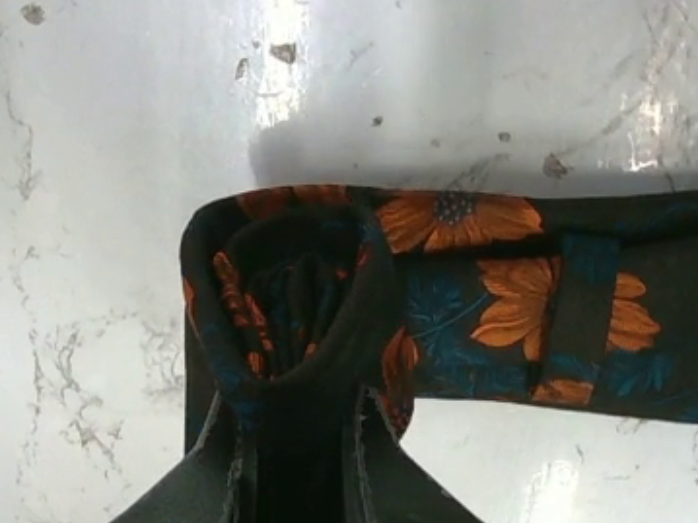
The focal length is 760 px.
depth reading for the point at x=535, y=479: 23 cm
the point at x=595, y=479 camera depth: 23 cm
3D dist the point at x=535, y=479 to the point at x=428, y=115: 12 cm
